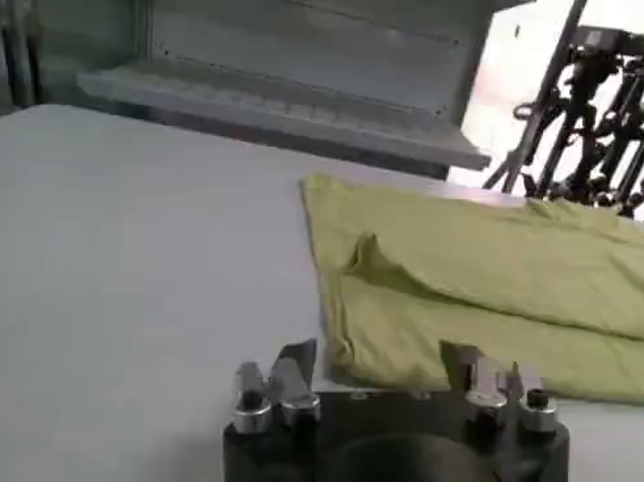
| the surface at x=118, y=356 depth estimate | 21.2 cm |
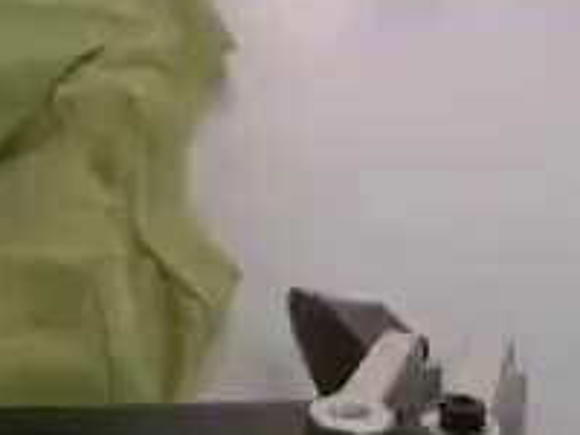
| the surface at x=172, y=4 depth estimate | 39.6 cm |
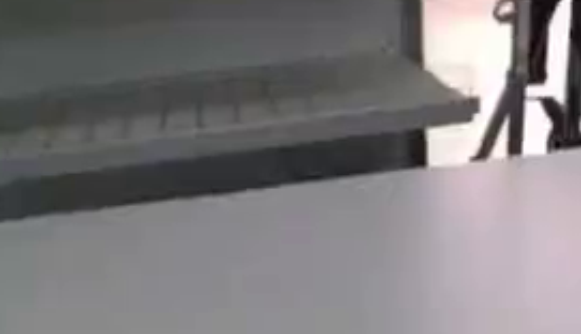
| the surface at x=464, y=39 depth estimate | 148.6 cm |
